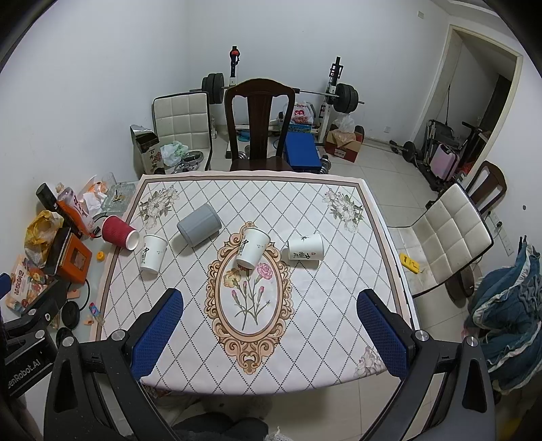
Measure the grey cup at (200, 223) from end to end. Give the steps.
Actual size ≈ 10.9 cm
Opposite edges: (182, 236), (216, 213)
Apparent size = √((216 - 182)² + (236 - 213)²) = 41 px
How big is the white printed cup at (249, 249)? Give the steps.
Actual size ≈ 10.0 cm
Opposite edges: (241, 265), (260, 230)
Apparent size = √((260 - 241)² + (265 - 230)²) = 40 px
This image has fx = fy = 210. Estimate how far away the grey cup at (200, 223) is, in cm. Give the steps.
Distance = focal length · actual size / apparent size = 210 · 10.9 / 41 = 55.8 cm
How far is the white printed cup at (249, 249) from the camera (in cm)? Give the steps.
Distance = focal length · actual size / apparent size = 210 · 10.0 / 40 = 52.5 cm
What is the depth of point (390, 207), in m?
1.789
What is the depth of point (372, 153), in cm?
238.5
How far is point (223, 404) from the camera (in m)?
0.785
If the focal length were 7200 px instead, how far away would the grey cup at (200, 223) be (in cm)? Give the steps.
Distance = focal length · actual size / apparent size = 7200 · 10.9 / 41 = 1914.1 cm
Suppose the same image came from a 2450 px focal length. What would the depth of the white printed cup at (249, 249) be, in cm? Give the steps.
Distance = focal length · actual size / apparent size = 2450 · 10.0 / 40 = 612.5 cm
